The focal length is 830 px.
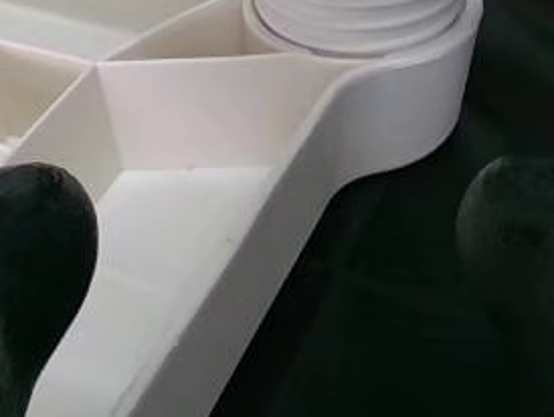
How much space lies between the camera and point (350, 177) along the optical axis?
209 millimetres

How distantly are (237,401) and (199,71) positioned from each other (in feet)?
0.238

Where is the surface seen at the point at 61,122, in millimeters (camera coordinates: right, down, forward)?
(-46, -18, 171)

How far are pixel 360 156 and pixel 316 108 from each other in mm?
28

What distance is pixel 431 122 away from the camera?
20.7 cm

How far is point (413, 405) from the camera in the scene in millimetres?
174

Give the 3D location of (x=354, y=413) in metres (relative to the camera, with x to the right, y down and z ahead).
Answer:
(0.015, 0.041, 0.173)

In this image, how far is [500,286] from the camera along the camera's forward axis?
9.4 cm

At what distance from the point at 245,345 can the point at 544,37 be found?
15.2 cm

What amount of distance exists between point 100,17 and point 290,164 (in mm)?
114

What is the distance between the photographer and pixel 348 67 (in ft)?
0.612

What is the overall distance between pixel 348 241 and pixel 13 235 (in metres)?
0.131

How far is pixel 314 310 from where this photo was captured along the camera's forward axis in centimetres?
19.1

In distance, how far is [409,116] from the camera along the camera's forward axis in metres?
0.200

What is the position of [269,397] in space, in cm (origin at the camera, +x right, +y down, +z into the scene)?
(-0.2, 3.9, 17.7)

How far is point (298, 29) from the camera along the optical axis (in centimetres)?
18.6

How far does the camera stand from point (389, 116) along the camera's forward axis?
7.78 inches

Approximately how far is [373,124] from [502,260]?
10.8 centimetres
